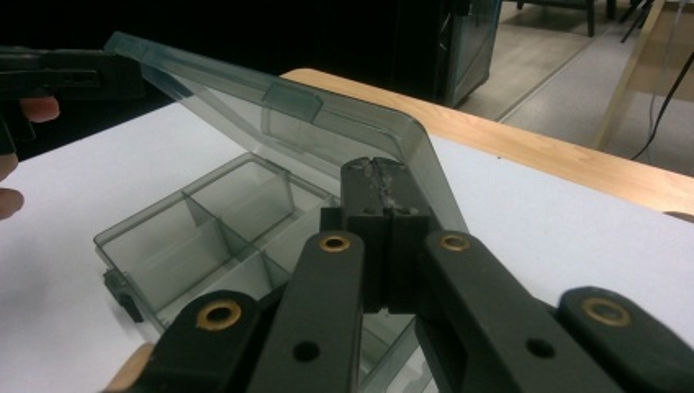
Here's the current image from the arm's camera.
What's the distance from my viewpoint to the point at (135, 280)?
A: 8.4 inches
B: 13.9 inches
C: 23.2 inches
A: 8.4 inches
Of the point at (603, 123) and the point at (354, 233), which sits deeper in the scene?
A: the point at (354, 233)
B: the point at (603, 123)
B: the point at (603, 123)
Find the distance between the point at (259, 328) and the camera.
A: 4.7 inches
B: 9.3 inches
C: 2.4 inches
C: 2.4 inches
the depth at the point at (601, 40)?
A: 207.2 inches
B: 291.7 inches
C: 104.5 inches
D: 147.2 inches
C: 104.5 inches
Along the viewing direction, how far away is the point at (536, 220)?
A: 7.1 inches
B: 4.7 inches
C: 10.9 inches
C: 10.9 inches
